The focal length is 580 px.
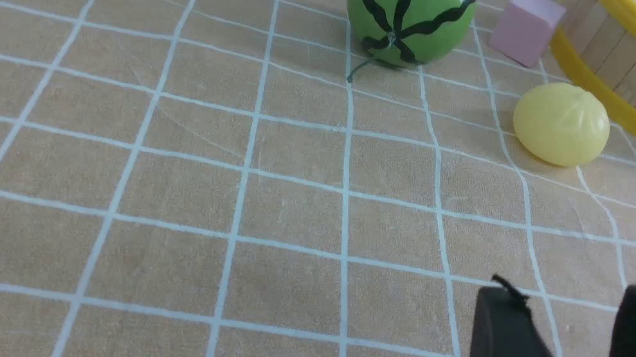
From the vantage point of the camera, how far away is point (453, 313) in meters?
0.240

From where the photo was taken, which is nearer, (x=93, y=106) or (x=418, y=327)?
(x=418, y=327)

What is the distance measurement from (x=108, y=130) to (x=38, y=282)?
3.09 inches

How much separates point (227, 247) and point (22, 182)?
8.1cm

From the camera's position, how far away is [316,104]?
0.309 meters

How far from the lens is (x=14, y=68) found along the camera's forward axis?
0.874 ft

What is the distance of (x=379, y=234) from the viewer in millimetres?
258

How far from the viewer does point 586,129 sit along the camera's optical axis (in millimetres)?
311

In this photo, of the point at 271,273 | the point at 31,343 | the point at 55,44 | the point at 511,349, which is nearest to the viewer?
the point at 511,349

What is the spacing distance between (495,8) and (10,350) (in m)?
0.405

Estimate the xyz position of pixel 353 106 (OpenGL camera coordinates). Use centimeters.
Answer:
(1.9, 3.9, -31.6)

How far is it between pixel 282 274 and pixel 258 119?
9.0cm

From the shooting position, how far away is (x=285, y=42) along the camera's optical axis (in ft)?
1.117

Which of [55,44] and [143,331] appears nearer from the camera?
[143,331]

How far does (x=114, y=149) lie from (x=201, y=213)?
0.047 m

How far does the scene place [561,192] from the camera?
31.3 centimetres

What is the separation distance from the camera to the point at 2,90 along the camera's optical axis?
0.255 metres

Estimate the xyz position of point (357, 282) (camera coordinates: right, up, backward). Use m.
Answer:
(0.016, -0.043, -0.237)

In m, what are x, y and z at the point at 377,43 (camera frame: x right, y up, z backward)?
(0.034, 0.077, -0.330)

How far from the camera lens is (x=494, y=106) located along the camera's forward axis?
357 mm

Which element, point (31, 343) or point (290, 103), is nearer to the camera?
point (31, 343)

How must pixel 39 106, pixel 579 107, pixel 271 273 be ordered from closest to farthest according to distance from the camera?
pixel 271 273 → pixel 39 106 → pixel 579 107

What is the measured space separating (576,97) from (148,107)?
0.225 metres
